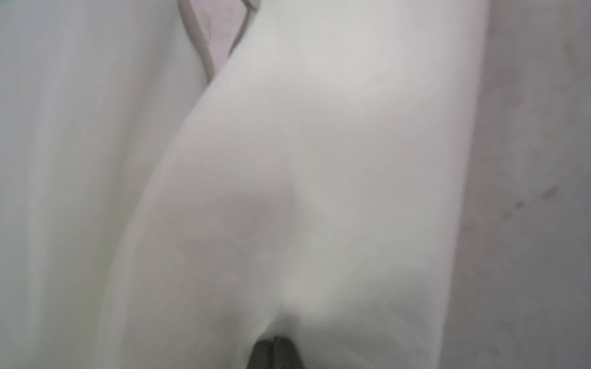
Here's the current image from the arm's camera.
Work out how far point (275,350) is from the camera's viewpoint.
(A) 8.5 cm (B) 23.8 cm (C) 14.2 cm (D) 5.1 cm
(A) 8.5 cm
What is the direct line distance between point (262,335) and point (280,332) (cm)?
0.7 cm
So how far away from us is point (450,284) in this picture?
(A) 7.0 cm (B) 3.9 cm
(A) 7.0 cm
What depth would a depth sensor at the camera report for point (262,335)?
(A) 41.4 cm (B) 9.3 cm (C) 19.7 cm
(B) 9.3 cm
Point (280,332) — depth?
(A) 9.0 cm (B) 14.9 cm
(A) 9.0 cm
